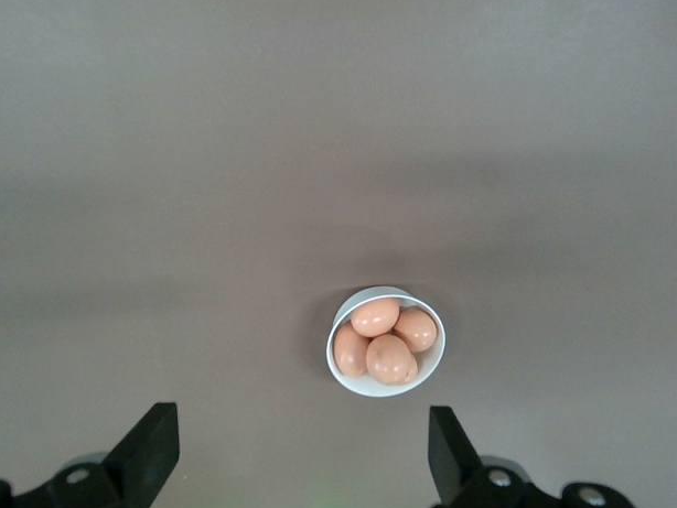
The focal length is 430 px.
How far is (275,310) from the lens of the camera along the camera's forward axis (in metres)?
0.436

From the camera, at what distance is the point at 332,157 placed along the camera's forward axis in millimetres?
387

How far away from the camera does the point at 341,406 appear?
19.25 inches

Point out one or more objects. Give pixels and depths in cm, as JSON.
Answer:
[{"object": "bowl", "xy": [360, 382], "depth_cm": 42.6}]

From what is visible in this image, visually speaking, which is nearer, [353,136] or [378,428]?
[353,136]

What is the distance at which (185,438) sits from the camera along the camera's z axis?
48.2cm

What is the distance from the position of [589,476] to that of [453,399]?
0.249 meters

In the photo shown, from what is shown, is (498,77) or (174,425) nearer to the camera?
(174,425)

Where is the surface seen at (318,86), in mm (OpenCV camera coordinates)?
(-17, -143, 364)

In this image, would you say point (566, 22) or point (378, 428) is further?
point (378, 428)

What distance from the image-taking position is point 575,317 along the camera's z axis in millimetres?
478

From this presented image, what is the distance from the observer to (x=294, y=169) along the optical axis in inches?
15.25

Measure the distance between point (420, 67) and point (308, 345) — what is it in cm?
29.1

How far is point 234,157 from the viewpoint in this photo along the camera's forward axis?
378 millimetres

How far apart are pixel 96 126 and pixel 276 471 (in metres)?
0.425

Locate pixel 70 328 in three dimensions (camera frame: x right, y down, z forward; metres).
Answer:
(-0.268, 0.075, 0.420)

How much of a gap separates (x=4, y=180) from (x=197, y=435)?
324mm

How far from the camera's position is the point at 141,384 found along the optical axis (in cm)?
45.1
